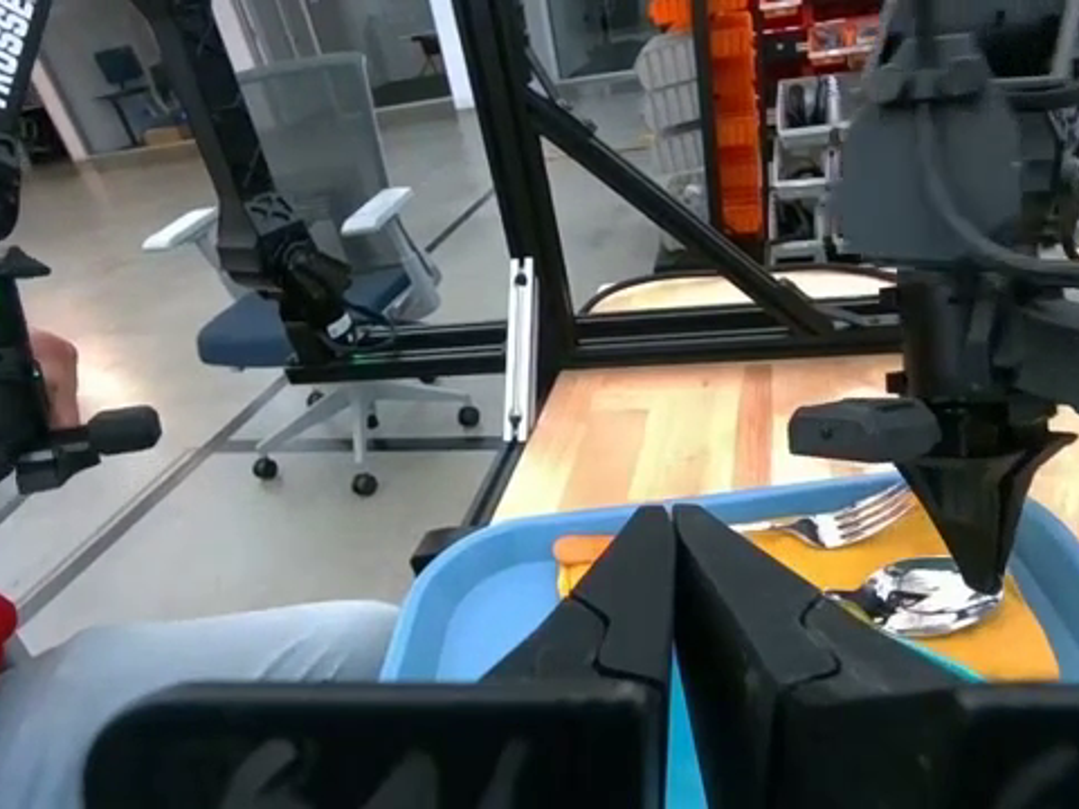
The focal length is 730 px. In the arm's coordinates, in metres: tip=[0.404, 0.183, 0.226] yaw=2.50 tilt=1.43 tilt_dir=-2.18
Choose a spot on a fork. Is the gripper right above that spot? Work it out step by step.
Fork: pixel (853, 522)
Where the gripper would land: below the image
Gap right in the image ~ 0.094 m
Gap up in the image ~ 0.239 m
Image right, in the arm's axes = (cos(yaw), sin(yaw)) = (cos(2.50), sin(2.50)) = (-0.801, 0.598)
Image up, in the arm's axes = (-sin(yaw), cos(yaw)) = (-0.598, -0.801)
Move = gap right * image right + gap up * image up = 0.094 * (-0.801, 0.598) + 0.239 * (-0.598, -0.801) = (-0.218, -0.135) m
Target = tip + move = (0.404, 0.183) + (-0.218, -0.135) = (0.186, 0.048) m
Distance to move = sqrt((-0.218)**2 + (-0.135)**2) = 0.256 m
Lined up (within 0.02 m)? 0.256 >= 0.02, so no
